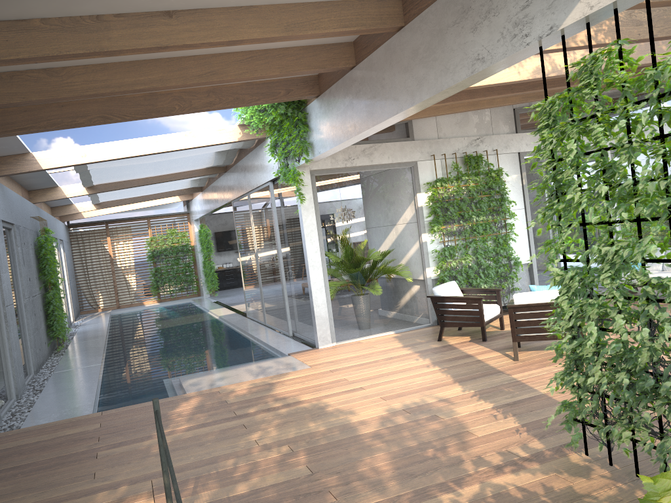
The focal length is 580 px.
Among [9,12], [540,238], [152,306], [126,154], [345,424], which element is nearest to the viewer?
[9,12]

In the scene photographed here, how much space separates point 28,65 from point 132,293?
16.5m

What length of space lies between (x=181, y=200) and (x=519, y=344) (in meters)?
15.0

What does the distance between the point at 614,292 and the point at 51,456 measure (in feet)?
16.0

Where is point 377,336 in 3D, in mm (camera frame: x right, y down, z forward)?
(644, 1323, 8989)

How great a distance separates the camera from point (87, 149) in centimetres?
876

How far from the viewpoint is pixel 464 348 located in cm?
745

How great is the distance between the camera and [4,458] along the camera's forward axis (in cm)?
538

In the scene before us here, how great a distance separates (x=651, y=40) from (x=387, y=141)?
620 cm

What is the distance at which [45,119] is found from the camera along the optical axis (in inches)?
244

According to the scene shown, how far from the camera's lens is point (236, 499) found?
3893 mm

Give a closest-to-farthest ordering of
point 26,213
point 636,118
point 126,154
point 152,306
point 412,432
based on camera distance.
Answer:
point 636,118 < point 412,432 < point 126,154 < point 26,213 < point 152,306

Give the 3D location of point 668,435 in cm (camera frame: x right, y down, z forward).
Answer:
(184, 102, 321)

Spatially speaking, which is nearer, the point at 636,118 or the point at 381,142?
the point at 636,118

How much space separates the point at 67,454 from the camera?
5.25 m

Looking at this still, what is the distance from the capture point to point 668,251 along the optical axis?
9439mm

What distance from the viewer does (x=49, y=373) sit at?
948 cm

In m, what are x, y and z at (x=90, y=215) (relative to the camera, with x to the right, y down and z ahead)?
(-7.93, -1.15, 18.77)

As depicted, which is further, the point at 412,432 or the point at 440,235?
the point at 440,235

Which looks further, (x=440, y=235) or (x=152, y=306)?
(x=152, y=306)

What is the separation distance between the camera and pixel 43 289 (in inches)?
460

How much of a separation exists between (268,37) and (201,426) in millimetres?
3607

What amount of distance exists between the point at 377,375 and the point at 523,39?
411 cm
